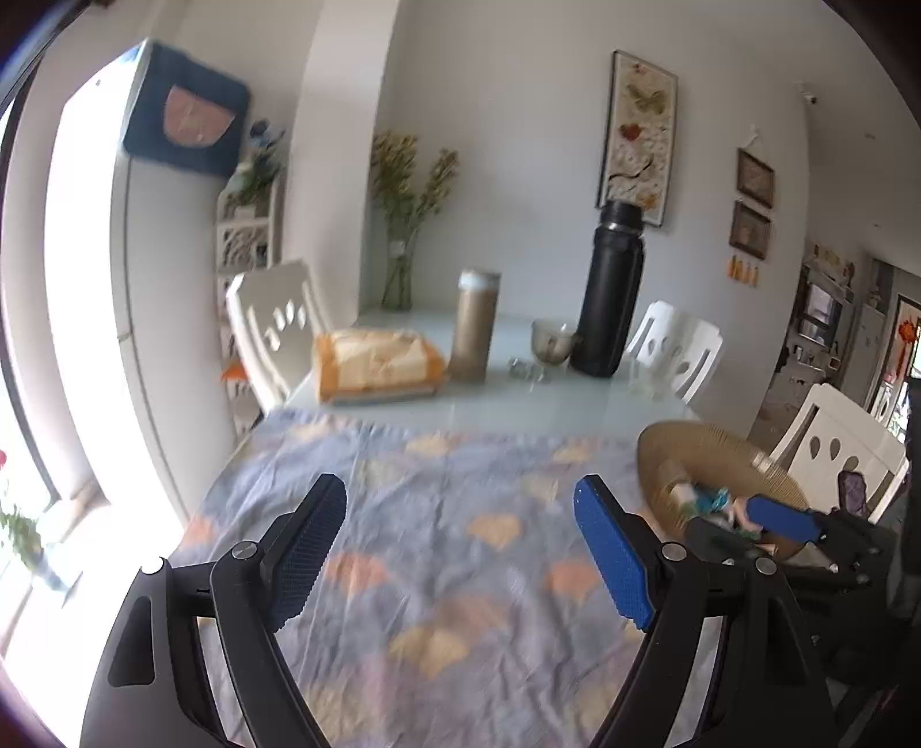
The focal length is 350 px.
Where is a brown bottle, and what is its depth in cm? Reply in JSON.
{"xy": [475, 328], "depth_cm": 58.9}
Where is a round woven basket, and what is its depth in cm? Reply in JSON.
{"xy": [708, 443], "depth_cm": 40.2}
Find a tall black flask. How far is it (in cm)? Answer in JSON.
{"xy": [611, 288], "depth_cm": 64.9}
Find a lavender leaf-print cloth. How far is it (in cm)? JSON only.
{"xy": [461, 576], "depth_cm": 26.9}
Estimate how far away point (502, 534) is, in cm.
31.9
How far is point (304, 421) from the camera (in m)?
0.443
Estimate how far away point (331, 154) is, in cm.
74.5
